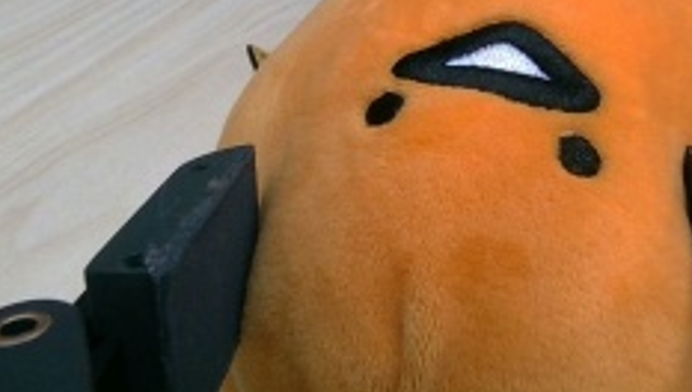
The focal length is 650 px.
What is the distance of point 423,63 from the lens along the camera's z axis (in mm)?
88

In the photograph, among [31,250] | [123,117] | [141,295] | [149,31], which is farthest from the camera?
[149,31]

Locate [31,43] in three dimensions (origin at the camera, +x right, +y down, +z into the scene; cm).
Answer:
(-10.8, -5.3, 23.0)

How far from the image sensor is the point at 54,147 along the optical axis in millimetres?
199

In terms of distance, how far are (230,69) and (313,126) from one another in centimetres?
14.4

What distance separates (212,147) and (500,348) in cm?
14.5

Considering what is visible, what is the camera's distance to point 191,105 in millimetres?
215

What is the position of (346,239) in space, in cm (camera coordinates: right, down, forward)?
(0.0, 0.5, 8.2)

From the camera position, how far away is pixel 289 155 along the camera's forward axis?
0.307 feet

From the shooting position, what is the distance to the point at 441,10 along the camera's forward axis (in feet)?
0.301

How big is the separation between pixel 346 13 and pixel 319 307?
4.6 cm

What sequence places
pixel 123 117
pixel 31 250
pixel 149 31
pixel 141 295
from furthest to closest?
pixel 149 31
pixel 123 117
pixel 31 250
pixel 141 295

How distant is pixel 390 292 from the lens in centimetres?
7.8

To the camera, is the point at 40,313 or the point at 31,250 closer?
the point at 40,313

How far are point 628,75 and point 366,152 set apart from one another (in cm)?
3.9

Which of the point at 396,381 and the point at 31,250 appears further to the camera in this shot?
the point at 31,250

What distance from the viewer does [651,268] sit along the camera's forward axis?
7.7 cm

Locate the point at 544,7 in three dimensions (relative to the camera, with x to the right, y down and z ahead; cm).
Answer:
(2.9, -2.7, 8.9)

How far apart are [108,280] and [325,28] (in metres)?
0.053

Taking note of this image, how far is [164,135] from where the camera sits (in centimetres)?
20.4

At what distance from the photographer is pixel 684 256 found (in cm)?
8.0

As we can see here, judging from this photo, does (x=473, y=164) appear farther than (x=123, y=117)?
No
